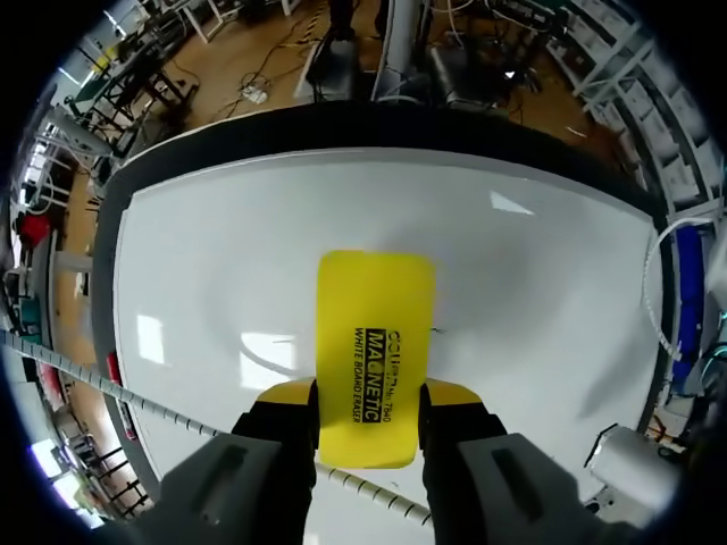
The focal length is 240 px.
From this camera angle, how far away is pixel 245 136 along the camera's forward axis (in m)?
0.193

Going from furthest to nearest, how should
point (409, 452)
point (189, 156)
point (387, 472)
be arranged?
1. point (189, 156)
2. point (387, 472)
3. point (409, 452)

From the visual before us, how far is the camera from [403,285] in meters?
0.094

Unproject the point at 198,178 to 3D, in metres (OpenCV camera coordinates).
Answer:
(-0.180, -0.104, 0.188)

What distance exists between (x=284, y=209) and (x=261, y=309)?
0.084m

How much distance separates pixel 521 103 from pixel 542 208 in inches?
53.73

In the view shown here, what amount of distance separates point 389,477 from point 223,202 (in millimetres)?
300

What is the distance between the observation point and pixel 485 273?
17.8cm

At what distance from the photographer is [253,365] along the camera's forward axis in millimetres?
174

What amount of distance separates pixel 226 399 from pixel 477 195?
289 mm

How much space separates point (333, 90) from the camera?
0.685 metres

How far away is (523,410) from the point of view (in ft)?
0.553

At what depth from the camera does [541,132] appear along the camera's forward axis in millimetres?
194

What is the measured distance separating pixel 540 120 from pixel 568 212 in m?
1.330

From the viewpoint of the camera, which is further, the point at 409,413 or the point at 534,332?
the point at 534,332

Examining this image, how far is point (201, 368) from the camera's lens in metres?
0.173

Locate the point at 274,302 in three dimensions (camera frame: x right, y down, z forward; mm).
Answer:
(-75, 20, 178)

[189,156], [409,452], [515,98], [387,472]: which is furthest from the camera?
[515,98]

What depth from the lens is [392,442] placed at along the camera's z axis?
87 millimetres

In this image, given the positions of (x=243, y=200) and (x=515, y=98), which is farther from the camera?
(x=515, y=98)

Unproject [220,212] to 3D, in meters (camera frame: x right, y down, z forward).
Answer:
(-0.137, -0.060, 0.185)

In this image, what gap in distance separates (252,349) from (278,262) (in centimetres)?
7.5

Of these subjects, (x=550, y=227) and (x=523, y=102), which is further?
(x=523, y=102)
